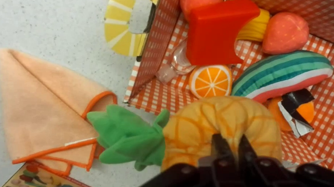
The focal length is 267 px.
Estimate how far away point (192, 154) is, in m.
0.166
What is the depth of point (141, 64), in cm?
26.6
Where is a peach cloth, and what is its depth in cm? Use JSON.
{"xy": [42, 107], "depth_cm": 34.1}
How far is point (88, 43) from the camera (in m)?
0.344
